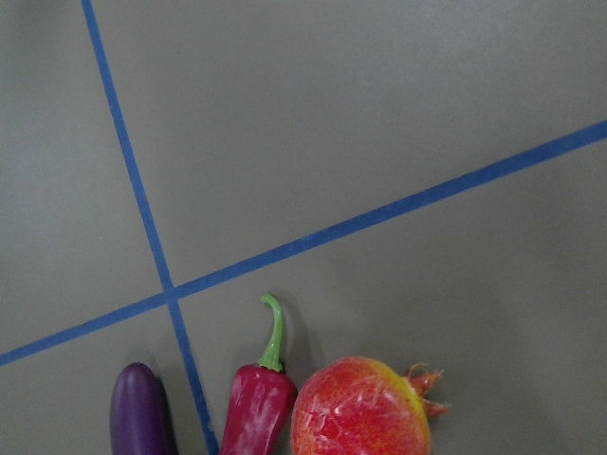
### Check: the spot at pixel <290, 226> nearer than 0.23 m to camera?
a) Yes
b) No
b

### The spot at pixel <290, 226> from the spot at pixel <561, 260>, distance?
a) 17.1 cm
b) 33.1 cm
a

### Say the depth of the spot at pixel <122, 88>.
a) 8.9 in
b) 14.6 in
b

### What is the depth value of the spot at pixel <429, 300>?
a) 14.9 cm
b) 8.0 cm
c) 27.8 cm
c

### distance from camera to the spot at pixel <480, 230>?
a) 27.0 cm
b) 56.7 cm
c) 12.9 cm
a

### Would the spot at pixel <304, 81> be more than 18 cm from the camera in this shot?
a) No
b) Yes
b

